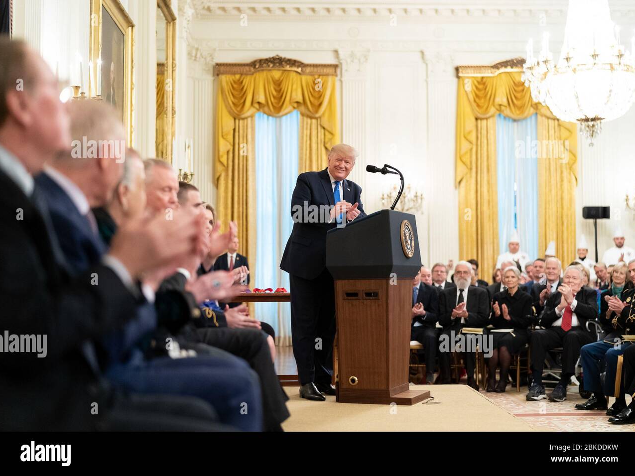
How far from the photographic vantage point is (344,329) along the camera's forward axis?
13.9 feet

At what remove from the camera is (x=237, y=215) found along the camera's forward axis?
11918 millimetres

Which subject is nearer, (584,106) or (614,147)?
(584,106)

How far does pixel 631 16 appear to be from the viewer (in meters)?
12.1

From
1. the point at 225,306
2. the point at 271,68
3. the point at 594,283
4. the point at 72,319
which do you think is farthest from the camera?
the point at 271,68

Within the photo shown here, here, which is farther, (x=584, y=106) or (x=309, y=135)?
(x=309, y=135)

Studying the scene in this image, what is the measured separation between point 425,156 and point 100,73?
7.58 meters

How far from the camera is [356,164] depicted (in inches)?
471

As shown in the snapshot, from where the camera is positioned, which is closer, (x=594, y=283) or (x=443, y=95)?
(x=594, y=283)

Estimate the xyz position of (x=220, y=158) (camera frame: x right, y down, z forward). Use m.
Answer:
(-1.78, -1.46, 11.90)

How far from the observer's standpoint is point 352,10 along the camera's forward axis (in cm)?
1208

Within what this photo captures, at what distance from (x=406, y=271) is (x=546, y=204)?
8556 millimetres

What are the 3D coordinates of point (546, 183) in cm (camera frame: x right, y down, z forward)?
(426, -101, 1204)

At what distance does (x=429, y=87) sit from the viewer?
12166mm

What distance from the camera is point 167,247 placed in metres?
1.36

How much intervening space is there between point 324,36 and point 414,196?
3447 mm

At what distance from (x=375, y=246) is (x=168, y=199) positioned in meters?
1.91

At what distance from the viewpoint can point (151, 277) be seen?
5.11 ft

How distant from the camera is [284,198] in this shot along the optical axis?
1213cm

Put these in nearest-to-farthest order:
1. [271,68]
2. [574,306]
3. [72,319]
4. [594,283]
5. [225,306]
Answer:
[72,319] < [225,306] < [574,306] < [594,283] < [271,68]

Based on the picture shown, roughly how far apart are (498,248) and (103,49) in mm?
8340

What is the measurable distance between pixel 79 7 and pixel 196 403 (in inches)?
174

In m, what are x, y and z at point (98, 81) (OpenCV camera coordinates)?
(-1.86, -1.33, 5.53)
